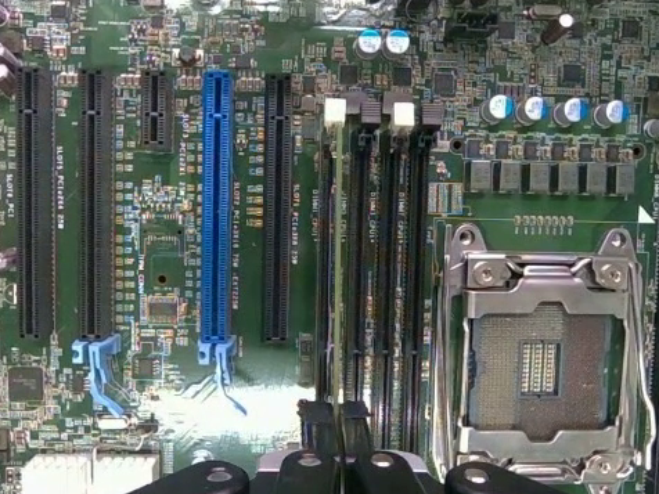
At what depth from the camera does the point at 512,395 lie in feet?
0.654

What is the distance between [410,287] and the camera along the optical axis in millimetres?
195

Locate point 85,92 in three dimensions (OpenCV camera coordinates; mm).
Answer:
(-81, -52, 178)

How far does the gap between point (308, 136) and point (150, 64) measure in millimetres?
60

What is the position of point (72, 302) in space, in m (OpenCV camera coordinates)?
(-0.090, 0.019, 0.188)

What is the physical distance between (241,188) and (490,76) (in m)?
0.097

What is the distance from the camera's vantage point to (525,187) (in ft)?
0.638

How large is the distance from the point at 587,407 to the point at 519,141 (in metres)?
0.100

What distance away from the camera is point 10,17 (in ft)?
0.591

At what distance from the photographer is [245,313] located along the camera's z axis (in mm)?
193

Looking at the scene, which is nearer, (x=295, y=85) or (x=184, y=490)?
(x=184, y=490)

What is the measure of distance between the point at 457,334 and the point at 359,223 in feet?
0.175

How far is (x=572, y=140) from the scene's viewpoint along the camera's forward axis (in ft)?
0.651

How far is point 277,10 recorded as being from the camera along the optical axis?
0.616ft

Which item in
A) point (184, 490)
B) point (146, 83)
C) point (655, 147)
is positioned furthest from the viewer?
point (655, 147)

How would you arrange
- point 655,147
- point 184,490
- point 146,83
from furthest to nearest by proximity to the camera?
point 655,147
point 146,83
point 184,490

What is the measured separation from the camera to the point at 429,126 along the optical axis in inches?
6.91

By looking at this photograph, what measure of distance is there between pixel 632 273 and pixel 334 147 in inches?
4.59

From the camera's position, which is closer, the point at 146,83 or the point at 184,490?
the point at 184,490

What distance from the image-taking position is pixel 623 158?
200 millimetres

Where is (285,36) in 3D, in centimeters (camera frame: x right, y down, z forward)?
(-1.5, -7.3, 18.8)

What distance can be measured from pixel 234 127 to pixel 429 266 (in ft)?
0.277
